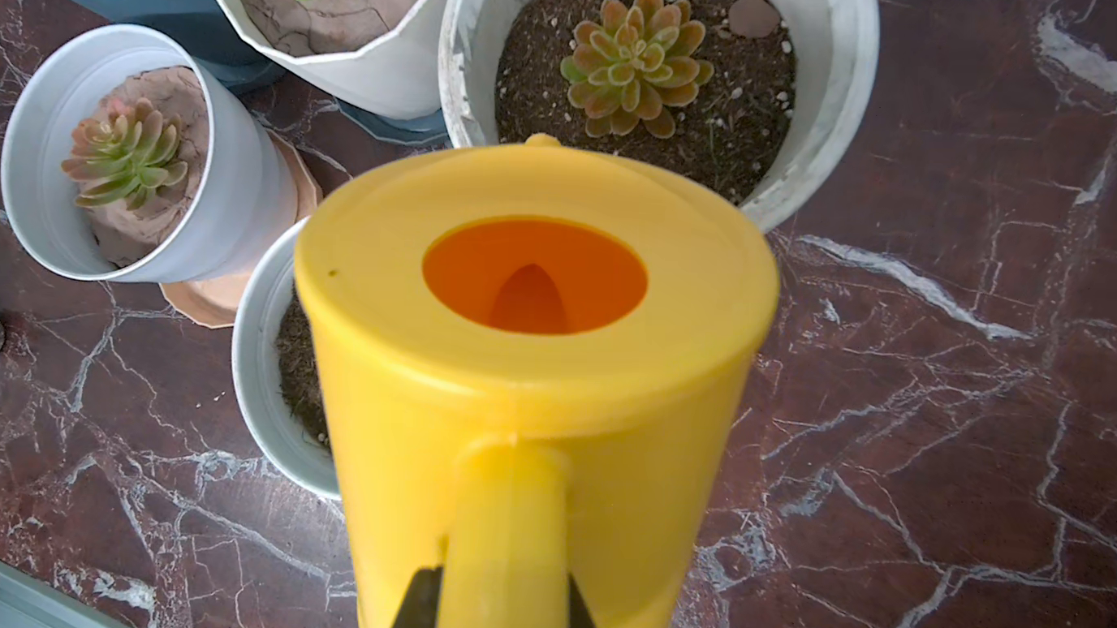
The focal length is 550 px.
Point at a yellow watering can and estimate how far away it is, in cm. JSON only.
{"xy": [609, 270], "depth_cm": 11.0}
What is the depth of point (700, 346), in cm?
8.2
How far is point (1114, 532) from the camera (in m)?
0.295
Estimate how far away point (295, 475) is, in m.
0.252
